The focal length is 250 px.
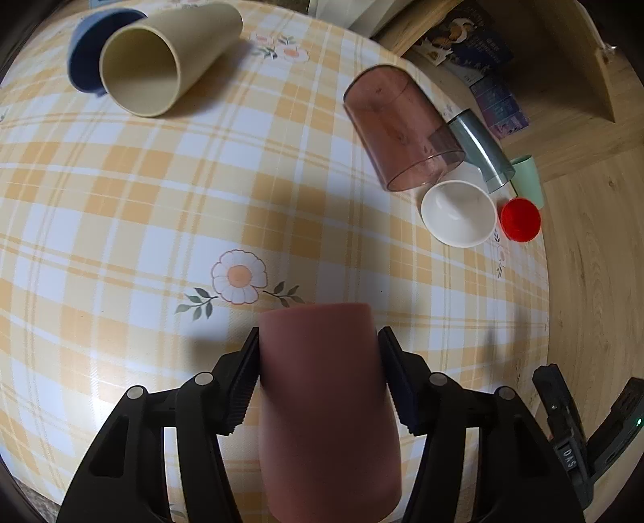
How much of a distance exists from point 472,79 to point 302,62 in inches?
25.27

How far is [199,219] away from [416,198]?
181 millimetres

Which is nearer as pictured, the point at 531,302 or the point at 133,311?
the point at 133,311

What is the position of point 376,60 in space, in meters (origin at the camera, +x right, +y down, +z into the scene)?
(0.078, -0.286, 0.247)

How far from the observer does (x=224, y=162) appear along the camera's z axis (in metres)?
0.140

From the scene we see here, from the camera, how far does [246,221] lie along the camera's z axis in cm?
14.1

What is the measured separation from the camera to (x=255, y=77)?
0.527ft

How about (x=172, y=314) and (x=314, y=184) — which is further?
(x=314, y=184)

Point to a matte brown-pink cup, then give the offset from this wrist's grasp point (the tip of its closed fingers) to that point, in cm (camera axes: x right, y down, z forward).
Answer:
(326, 402), offset (0.2, 1.3, -5.2)

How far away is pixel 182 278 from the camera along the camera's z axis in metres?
0.119

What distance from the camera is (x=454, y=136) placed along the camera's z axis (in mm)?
145

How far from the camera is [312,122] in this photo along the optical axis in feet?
0.575

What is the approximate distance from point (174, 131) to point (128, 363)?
0.147m

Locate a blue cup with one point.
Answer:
[87, 52]

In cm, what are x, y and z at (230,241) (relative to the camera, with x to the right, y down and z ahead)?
(-5.1, -1.5, 13.5)

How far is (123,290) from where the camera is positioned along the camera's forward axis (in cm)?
10.3

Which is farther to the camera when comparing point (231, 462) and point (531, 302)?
point (531, 302)

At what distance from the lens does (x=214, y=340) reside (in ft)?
0.398

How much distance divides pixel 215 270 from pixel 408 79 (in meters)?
0.200
